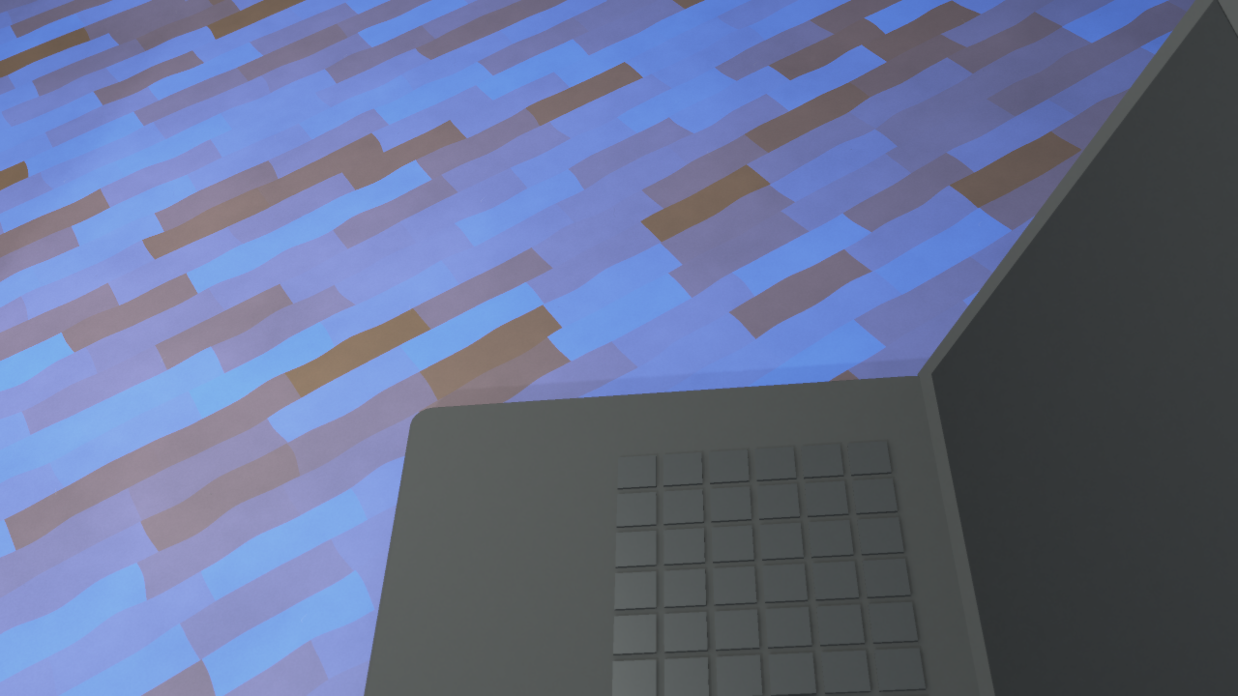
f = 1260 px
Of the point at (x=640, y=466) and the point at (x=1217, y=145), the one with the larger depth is the point at (x=640, y=466).
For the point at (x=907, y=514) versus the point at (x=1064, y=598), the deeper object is the point at (x=907, y=514).
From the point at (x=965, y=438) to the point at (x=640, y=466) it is 13.1 centimeters.
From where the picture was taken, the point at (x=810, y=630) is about 46.4 centimeters away.
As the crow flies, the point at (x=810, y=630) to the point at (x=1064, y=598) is 9.7 centimeters.
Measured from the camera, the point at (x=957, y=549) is 47.8 centimeters away.
